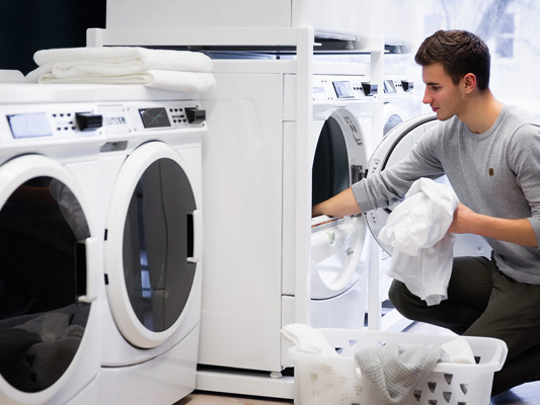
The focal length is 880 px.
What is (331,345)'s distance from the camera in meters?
2.65

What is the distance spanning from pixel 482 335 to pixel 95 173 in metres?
1.26

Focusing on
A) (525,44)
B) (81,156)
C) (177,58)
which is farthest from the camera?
(525,44)

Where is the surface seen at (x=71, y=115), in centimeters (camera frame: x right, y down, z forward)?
(-46, -20, 207)

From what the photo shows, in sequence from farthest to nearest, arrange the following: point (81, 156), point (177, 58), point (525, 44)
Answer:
1. point (525, 44)
2. point (177, 58)
3. point (81, 156)

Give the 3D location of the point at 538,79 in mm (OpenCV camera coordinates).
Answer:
(1307, -599, 4246)

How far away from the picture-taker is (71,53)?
249 cm

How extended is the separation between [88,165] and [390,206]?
4.07 ft

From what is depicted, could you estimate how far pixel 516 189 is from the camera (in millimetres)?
2588

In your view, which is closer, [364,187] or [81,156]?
[81,156]

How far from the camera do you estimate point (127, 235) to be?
91.0 inches

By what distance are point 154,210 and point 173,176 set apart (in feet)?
0.48

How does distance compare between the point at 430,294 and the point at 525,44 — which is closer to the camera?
the point at 430,294

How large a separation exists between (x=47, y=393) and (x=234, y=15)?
137 cm

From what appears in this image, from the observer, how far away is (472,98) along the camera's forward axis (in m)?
2.63

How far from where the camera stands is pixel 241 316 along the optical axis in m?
2.87

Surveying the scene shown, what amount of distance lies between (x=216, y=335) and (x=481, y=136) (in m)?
1.07

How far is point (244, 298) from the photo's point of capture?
286 cm

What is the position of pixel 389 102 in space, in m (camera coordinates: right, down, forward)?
(0.50, -0.42, 3.66)

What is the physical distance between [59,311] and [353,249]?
1.48 meters

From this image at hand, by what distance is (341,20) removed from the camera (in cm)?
304

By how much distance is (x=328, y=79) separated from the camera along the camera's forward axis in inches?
117
